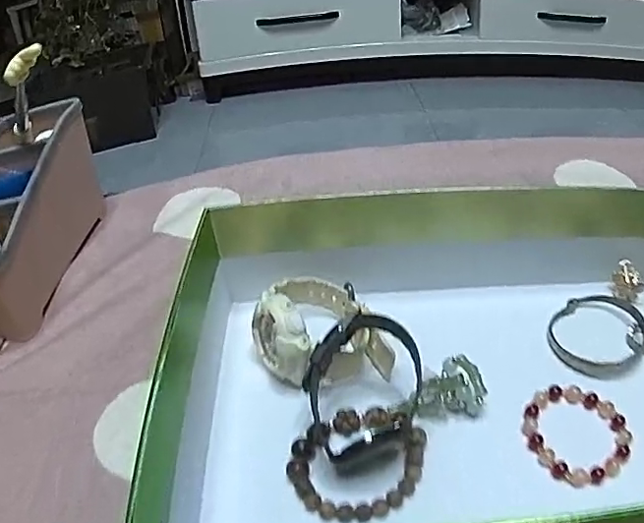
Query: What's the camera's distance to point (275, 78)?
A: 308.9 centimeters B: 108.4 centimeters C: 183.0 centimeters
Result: C: 183.0 centimeters
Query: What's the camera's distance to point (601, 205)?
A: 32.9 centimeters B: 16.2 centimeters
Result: A: 32.9 centimeters
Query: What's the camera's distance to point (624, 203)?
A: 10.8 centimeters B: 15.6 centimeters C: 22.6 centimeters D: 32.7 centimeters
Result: D: 32.7 centimeters
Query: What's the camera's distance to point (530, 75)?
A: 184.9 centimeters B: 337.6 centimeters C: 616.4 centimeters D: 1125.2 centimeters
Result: A: 184.9 centimeters
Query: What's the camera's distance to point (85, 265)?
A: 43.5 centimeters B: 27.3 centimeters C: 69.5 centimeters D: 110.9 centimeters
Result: A: 43.5 centimeters
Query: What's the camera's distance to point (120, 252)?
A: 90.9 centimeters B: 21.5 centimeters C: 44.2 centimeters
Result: C: 44.2 centimeters
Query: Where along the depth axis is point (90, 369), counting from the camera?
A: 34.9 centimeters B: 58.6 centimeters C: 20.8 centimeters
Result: A: 34.9 centimeters
